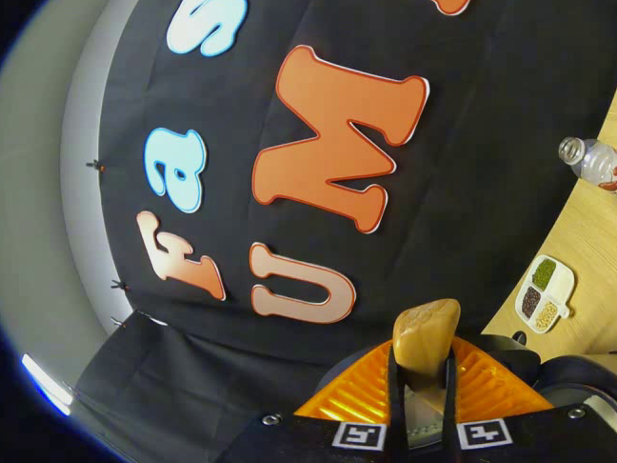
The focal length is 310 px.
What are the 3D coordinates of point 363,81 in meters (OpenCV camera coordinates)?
(0.085, -0.322, 0.511)

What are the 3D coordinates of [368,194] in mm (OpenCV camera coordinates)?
(126, -87, 625)

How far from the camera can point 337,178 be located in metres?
0.626

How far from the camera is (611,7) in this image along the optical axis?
21.5cm

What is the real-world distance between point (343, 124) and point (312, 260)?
0.377 meters

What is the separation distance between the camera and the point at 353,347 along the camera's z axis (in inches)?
37.80

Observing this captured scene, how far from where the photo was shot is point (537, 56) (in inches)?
14.58

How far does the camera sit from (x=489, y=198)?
1.824 ft

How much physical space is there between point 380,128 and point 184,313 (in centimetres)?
102.0

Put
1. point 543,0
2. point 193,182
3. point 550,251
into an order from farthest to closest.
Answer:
1. point 193,182
2. point 550,251
3. point 543,0

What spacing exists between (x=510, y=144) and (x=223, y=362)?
3.847 feet

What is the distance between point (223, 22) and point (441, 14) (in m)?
0.482

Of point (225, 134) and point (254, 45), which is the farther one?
point (225, 134)

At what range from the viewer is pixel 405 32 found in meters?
0.440

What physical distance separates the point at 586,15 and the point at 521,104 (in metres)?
0.310

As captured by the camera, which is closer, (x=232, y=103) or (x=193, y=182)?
(x=232, y=103)

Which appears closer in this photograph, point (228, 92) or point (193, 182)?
point (228, 92)

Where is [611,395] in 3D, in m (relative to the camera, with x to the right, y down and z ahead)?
(0.245, 0.193, 0.133)

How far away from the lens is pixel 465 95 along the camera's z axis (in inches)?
18.37

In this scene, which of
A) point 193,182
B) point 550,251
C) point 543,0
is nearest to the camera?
point 543,0

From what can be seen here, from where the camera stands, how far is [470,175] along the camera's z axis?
0.544m

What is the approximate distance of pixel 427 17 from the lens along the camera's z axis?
41.0 centimetres

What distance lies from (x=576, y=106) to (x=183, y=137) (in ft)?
3.010
